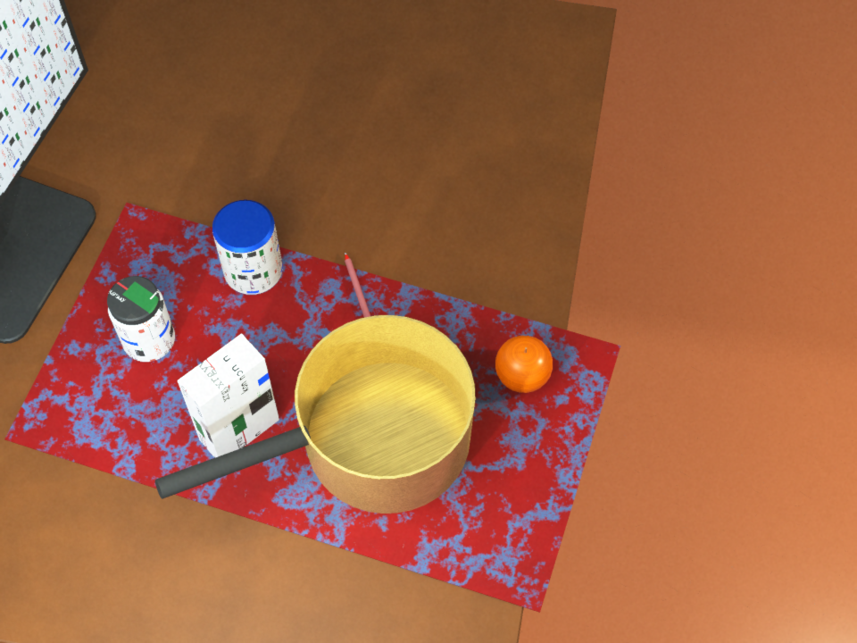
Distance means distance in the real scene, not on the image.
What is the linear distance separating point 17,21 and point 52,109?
16.7cm

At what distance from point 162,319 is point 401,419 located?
0.30 metres

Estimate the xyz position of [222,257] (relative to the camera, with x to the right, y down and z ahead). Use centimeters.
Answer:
(-24.7, -7.7, 168.7)

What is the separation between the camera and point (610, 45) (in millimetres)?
1932

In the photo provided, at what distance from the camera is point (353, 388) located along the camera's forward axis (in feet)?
5.52

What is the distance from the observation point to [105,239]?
1788 millimetres

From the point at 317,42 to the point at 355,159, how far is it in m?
0.20

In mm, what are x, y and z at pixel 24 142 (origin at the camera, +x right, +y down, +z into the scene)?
(-496, -220, 1724)

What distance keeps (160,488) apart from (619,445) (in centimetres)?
110.5

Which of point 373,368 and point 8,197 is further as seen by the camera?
point 8,197

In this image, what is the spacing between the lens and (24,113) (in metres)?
1.70

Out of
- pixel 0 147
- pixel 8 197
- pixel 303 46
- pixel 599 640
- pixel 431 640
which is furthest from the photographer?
pixel 599 640

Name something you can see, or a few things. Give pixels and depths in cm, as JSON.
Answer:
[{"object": "box", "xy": [229, 397], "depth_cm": 153.2}, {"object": "pen", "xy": [357, 287], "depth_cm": 174.3}]

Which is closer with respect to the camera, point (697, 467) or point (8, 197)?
point (8, 197)

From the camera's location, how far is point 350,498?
159.4 cm

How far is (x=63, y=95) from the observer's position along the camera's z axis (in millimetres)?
1777

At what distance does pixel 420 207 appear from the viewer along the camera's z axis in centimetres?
180.9

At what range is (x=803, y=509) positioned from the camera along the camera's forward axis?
7.683 ft
